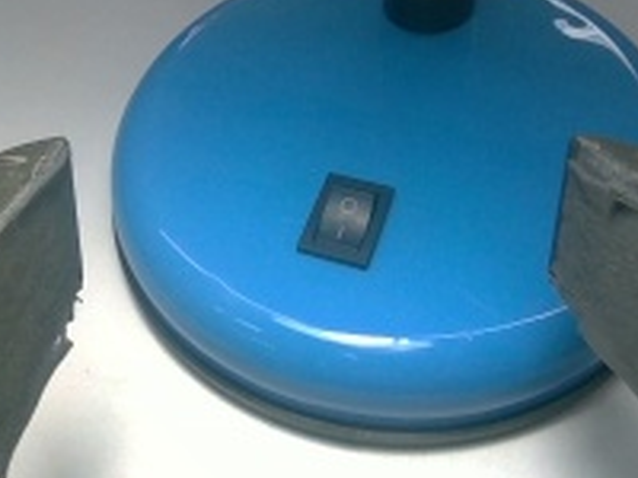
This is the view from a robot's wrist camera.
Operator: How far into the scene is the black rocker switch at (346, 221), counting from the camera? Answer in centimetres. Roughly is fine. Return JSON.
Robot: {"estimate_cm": 15}
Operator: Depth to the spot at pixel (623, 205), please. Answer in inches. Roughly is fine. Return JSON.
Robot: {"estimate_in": 4}
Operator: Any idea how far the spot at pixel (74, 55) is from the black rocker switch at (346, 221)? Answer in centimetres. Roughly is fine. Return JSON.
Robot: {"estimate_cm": 13}
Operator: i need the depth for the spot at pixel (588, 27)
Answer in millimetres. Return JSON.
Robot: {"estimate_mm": 181}
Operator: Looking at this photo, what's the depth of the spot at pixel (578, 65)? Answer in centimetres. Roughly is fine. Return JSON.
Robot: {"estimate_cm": 17}
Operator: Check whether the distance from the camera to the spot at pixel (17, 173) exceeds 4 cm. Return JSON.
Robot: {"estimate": true}
